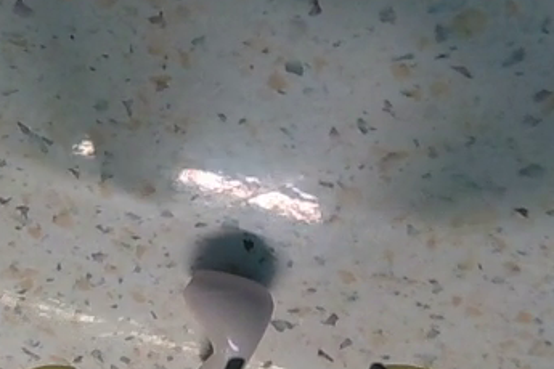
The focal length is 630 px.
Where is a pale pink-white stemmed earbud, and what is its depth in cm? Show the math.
Location: (233, 307)
Edge pixels: (201, 327), (271, 316)
Apparent size = √((271 − 201)² + (327 − 316)²) = 71 px
Actual size ≈ 1.3 cm
Depth = focal length × actual size ÷ apparent size = 630 × 1.3 ÷ 71 = 11.5 cm
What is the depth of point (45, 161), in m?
0.110
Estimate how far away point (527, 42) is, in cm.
9.0
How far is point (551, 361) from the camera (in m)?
0.123
